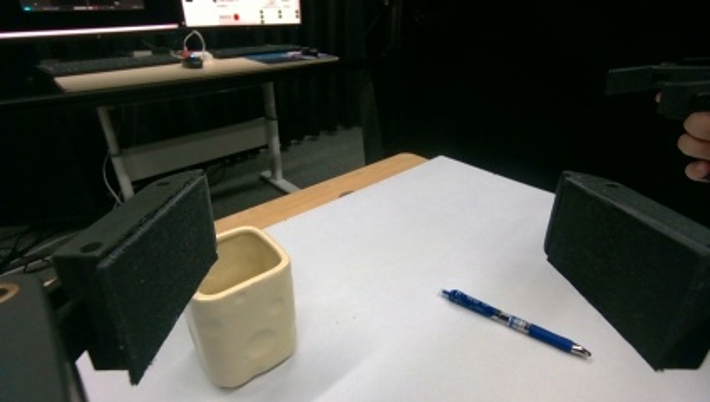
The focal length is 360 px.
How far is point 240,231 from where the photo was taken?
1.093 feet

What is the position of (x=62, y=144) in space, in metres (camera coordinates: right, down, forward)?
(-1.120, -0.216, 1.381)

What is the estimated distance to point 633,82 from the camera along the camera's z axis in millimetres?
371

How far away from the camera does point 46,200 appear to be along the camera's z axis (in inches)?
57.96

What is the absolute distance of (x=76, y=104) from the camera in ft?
2.98

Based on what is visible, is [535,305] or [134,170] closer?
[535,305]

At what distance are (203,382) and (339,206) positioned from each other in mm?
332

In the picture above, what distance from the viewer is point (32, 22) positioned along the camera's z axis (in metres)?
1.17

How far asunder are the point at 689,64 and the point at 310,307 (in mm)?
472

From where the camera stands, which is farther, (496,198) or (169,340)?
(496,198)

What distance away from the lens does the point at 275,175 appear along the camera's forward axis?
6.621 ft

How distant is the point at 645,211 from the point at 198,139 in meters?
1.85

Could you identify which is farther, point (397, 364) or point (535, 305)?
point (535, 305)

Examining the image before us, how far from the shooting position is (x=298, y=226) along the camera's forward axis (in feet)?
1.76

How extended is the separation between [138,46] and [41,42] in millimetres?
324

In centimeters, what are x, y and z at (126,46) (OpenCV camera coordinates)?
(-90.3, -61.2, 142.3)

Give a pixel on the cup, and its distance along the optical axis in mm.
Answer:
[245,317], 277 mm

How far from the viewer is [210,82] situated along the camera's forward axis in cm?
112.8
